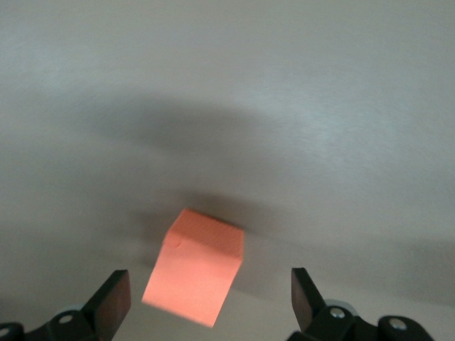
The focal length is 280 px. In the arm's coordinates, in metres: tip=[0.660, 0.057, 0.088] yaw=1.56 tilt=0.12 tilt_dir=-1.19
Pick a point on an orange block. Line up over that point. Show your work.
Orange block: pixel (201, 253)
Where the gripper would land: (221, 238)
Gap right in the image ≈ -0.013 m
Gap up in the image ≈ -0.006 m
Image right, in the arm's axes = (cos(yaw), sin(yaw)) = (cos(1.56), sin(1.56)) = (0.011, 1.000)
Image up, in the arm's axes = (-sin(yaw), cos(yaw)) = (-1.000, 0.011)
Move = gap right × image right + gap up × image up = -0.013 × (0.011, 1.000) + (-0.006) × (-1.000, 0.011) = (0.006, -0.013) m
Goal = tip + move = (0.660, 0.057) + (0.006, -0.013) = (0.666, 0.044) m
Distance to move = √(0.006² + (-0.013)²) = 0.014 m
Lined up already (within 0.02 m)? 0.014 < 0.02, so yes
